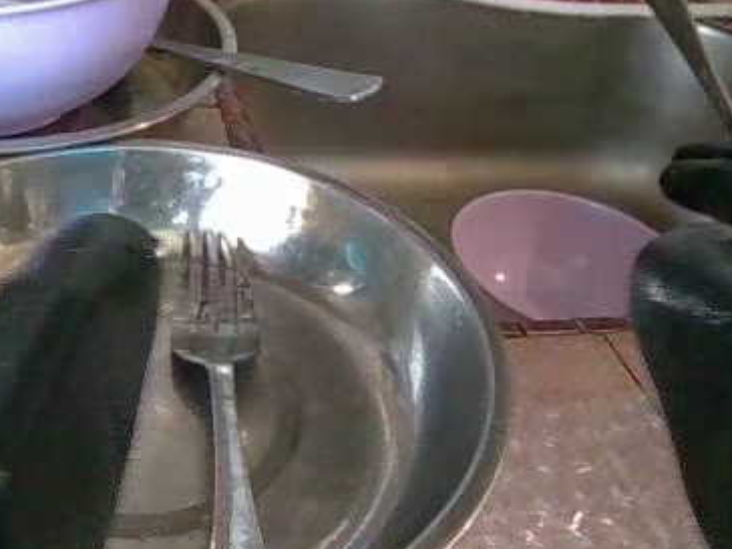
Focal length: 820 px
Which is closer: the point at 173,230, the fork at 218,405? The fork at 218,405
Which is closer: the point at 3,346, the point at 680,119? The point at 3,346
Which is closer: the point at 224,344, the point at 449,451? The point at 449,451
Which is closer: the point at 405,246, the point at 541,121? The point at 405,246
dist the point at 449,451 to the point at 680,119? (in centimeters) 48.9 centimeters
The fork at 218,405 is how far from the point at 3,346? (in centimeters) 13.6 centimeters
Could you work out the distance between the point at 541,121 and the point at 405,246? (in centimeters) 39.0 centimeters
